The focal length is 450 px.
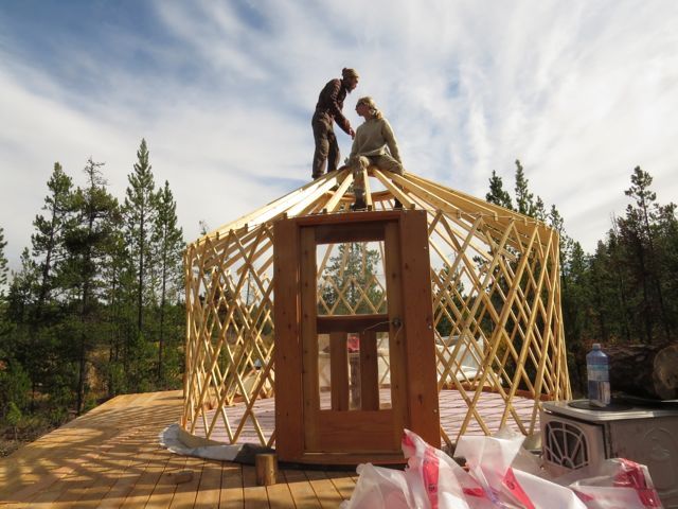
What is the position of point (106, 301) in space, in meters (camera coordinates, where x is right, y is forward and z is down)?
(-6.17, 11.98, 1.25)

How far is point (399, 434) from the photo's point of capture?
101 inches

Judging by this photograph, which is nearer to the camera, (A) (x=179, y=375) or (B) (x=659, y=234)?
(A) (x=179, y=375)

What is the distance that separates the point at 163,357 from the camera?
38.9ft

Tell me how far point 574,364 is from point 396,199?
287 inches

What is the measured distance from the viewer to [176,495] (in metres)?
2.17

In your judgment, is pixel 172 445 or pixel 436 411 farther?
pixel 172 445

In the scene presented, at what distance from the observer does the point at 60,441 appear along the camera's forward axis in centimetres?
355

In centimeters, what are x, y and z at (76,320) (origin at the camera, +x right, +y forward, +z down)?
(-624, 1075, 158)

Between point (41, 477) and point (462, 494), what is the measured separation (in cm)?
249

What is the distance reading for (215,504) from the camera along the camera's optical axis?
204cm

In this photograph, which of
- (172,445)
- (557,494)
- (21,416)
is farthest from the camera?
(21,416)

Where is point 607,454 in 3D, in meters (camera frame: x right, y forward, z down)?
(1.04, 1.75, 0.77)

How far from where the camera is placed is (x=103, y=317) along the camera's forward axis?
11430 millimetres

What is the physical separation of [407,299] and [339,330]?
1.50 ft

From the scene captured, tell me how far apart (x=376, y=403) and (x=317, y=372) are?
0.39 m

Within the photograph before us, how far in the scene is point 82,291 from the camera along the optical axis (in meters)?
11.3

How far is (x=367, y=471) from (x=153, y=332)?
40.2 feet

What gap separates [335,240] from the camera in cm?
280

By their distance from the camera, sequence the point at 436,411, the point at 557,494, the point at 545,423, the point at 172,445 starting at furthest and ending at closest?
the point at 172,445
the point at 436,411
the point at 545,423
the point at 557,494

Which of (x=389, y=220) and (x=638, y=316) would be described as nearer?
(x=389, y=220)

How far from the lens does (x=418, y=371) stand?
256 centimetres

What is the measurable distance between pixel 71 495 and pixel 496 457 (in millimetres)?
2070
